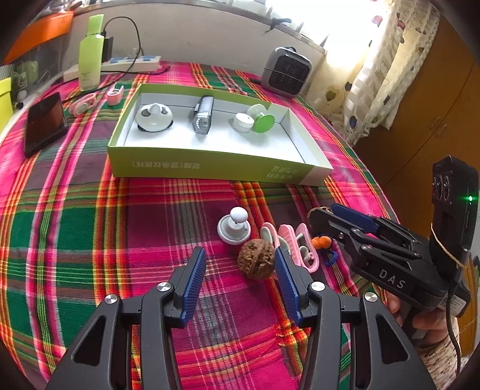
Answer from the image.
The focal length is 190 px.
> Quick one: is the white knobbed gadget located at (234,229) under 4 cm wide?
Yes
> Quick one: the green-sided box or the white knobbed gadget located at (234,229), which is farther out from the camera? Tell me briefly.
The farther one is the green-sided box.
